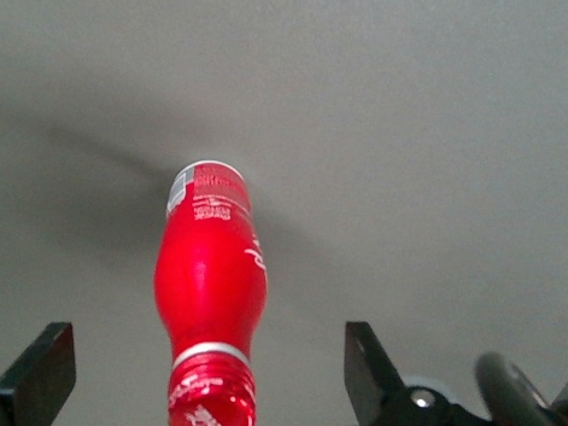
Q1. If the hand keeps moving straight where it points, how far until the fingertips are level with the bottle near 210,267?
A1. 2.6cm

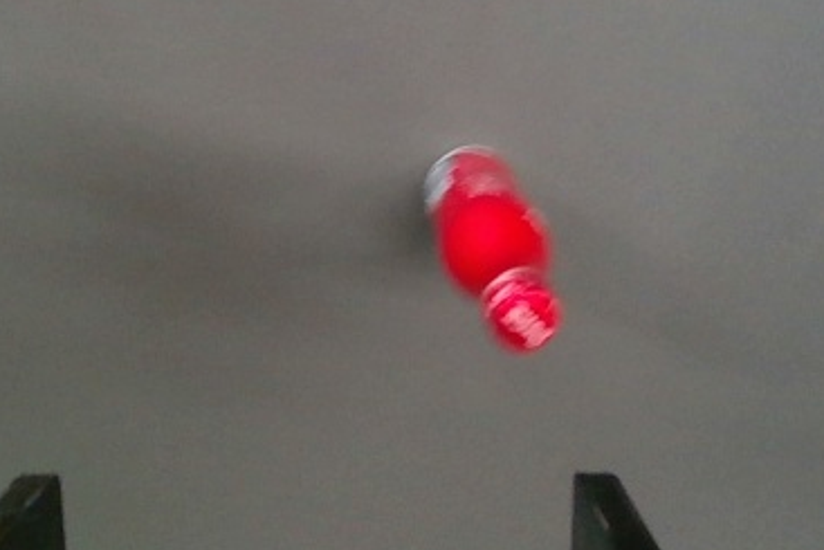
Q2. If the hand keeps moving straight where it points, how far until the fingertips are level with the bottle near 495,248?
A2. 22.5cm

